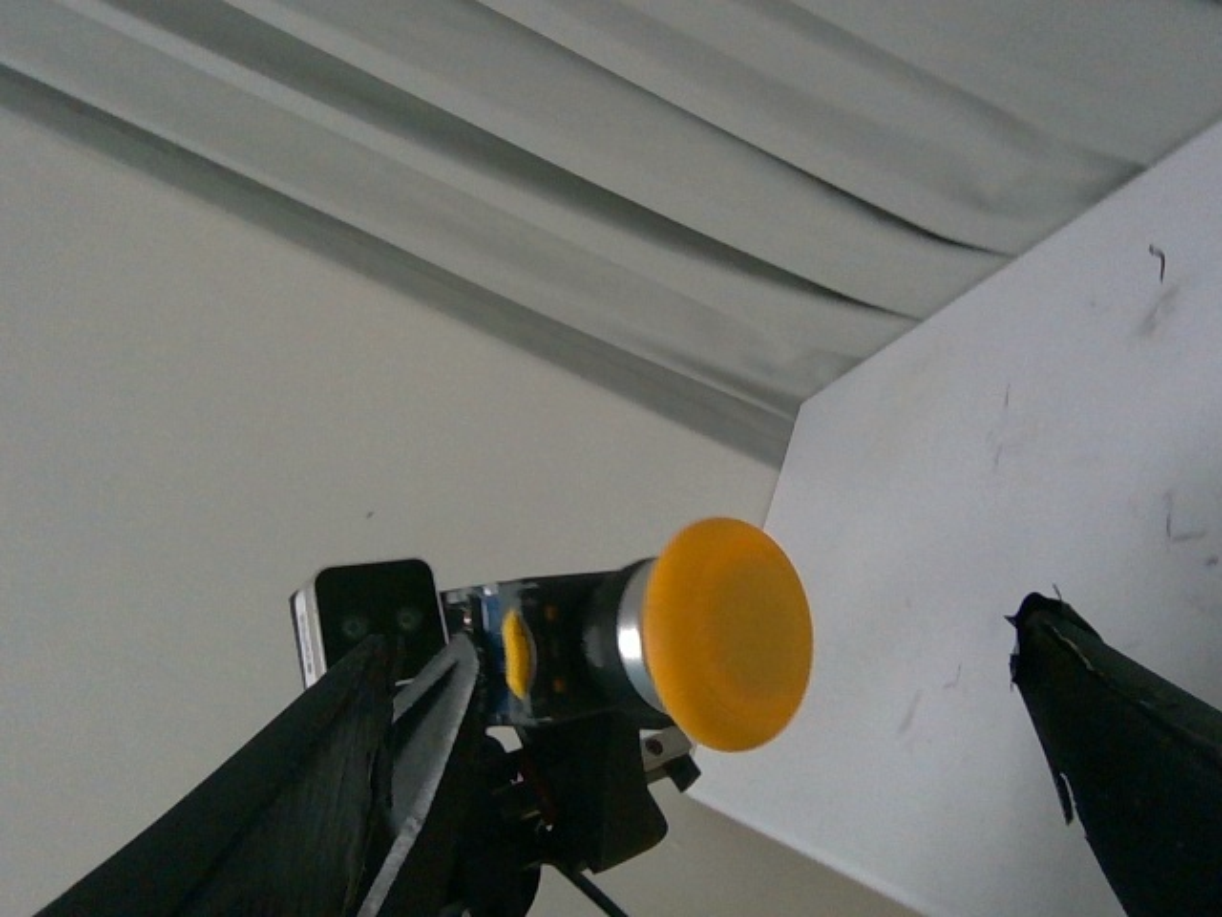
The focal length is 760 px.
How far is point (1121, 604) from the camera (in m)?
0.392
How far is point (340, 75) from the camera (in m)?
0.628
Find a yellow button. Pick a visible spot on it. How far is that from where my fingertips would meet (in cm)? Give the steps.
Where the fingertips would meet: at (672, 638), depth ≈ 10.0 cm
Yellow button: at (728, 631), depth ≈ 11.8 cm
Forward = object depth − fingertip depth = 11.8 − 10.0 = 1.8 cm
Right of the fingertips ≈ 1.0 cm
Down from the fingertips ≈ 0.3 cm
Straight-line distance = √(forward² + right² + down²) = √(1.8² + 1.0² + 0.3²) = 2.1 cm
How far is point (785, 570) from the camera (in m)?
0.126
